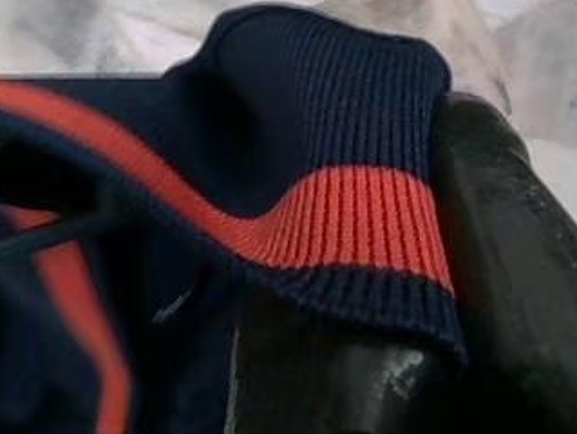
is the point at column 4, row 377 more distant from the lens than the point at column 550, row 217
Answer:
yes
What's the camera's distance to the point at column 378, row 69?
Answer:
~76 mm
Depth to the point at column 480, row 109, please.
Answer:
~76 mm
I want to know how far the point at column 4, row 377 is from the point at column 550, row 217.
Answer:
~236 mm
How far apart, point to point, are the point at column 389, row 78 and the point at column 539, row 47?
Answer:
~1198 mm
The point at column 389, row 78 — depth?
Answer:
~75 mm
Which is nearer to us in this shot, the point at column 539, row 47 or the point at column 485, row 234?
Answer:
the point at column 485, row 234
